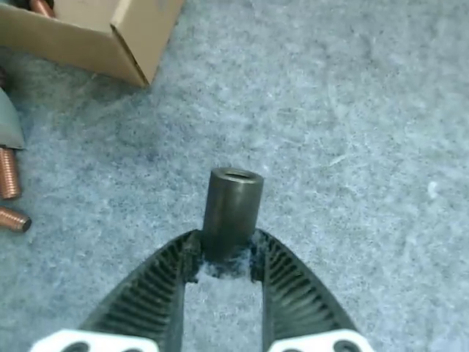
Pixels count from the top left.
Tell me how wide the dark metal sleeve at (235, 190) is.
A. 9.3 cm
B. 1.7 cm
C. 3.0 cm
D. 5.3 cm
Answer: B.
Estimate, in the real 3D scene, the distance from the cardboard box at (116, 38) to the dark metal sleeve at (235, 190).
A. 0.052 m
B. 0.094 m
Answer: B.
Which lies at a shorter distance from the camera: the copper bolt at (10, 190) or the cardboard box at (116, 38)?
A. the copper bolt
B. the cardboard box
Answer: B.
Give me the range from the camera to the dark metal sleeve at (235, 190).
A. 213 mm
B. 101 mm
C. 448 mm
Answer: B.
